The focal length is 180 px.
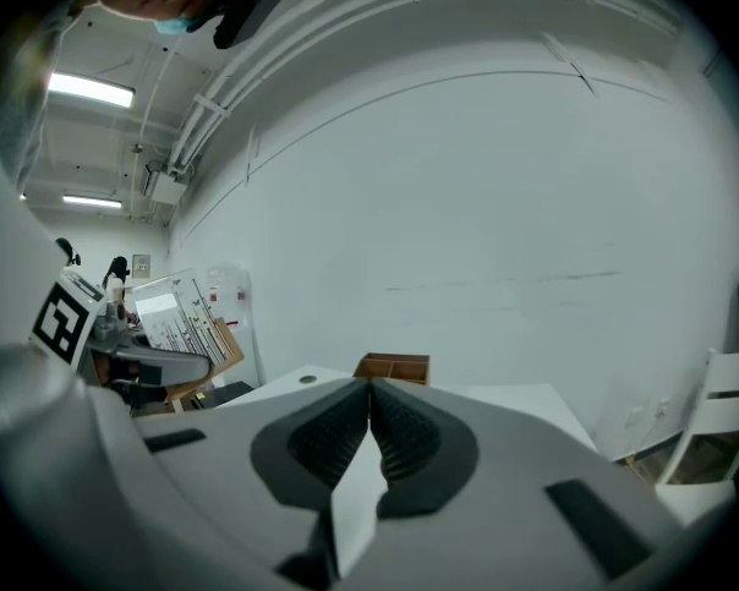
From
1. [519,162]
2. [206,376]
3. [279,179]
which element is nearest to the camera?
[206,376]

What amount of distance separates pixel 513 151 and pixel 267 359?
1.868 meters

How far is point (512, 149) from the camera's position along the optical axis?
1.745 feet

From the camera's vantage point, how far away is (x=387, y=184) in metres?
0.777

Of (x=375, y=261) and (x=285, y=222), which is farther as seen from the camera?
(x=285, y=222)

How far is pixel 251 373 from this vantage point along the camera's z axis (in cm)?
124.7

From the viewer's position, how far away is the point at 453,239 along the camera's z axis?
2.227ft

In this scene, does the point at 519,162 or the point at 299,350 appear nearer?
the point at 519,162

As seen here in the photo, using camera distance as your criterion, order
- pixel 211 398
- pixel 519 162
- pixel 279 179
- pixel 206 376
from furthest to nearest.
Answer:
pixel 279 179 > pixel 211 398 > pixel 519 162 > pixel 206 376

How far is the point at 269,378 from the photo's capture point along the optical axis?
1.242m

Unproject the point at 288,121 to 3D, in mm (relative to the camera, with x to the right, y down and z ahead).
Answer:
(-688, -1477, 1128)

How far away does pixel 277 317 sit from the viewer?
1.143 metres

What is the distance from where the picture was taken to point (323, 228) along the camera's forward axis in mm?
941

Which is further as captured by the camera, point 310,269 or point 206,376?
point 310,269

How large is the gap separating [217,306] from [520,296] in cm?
174.9

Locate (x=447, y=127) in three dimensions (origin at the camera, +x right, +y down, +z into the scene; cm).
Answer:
(36.4, -76.7, 63.4)

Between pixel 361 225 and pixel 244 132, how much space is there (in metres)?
2.138

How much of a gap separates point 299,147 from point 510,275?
1457 mm

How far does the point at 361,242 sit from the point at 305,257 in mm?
366

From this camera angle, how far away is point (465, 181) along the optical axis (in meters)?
0.635

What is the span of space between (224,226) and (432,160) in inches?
75.66

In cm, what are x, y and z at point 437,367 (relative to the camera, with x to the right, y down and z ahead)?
(28.5, 30.5, 73.2)

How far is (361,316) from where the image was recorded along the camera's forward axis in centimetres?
86.9
